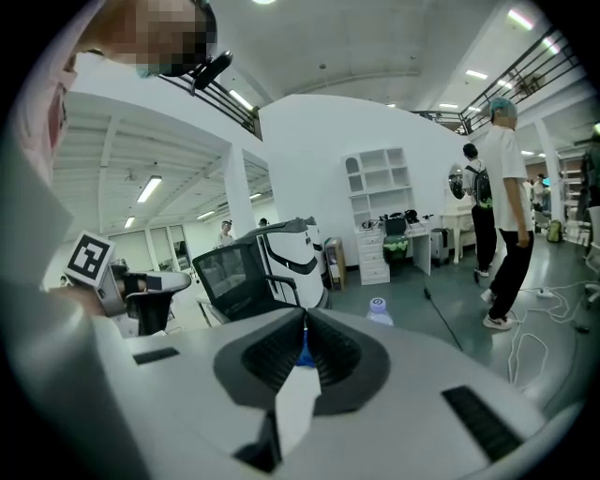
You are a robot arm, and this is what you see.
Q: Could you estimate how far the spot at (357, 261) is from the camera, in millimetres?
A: ~2316 mm
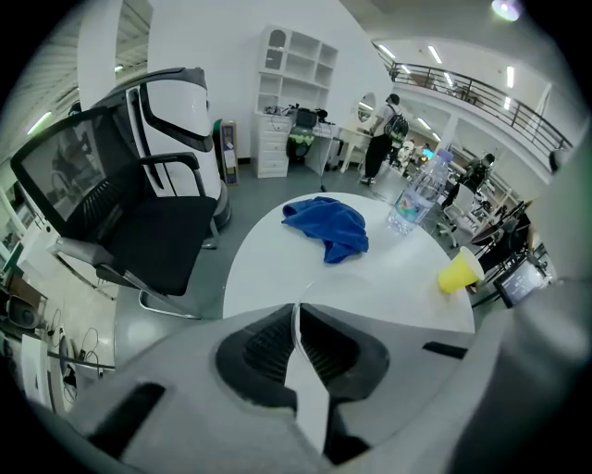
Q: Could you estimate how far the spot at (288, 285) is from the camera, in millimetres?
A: ~163 mm
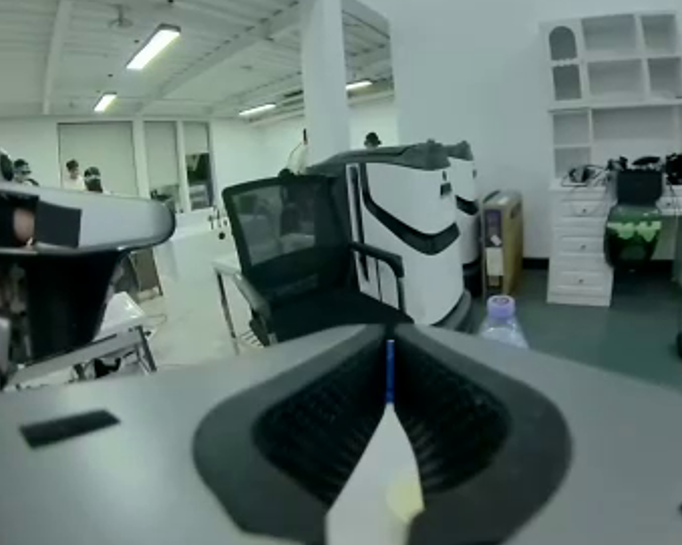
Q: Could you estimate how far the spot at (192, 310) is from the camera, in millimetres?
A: ~2944 mm
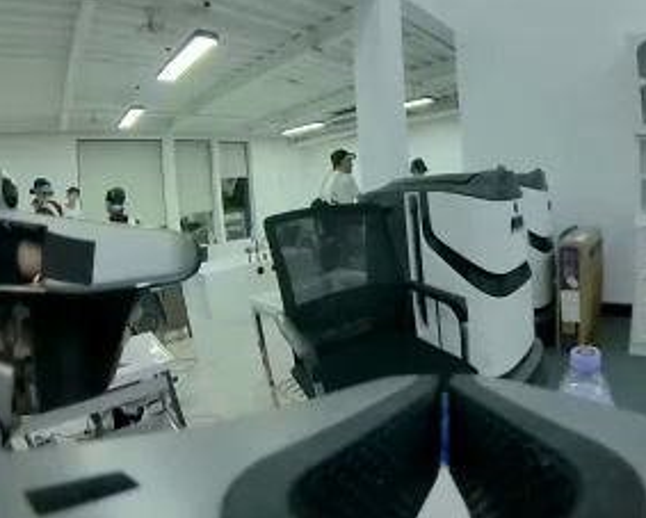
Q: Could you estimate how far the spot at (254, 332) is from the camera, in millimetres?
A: ~3479 mm
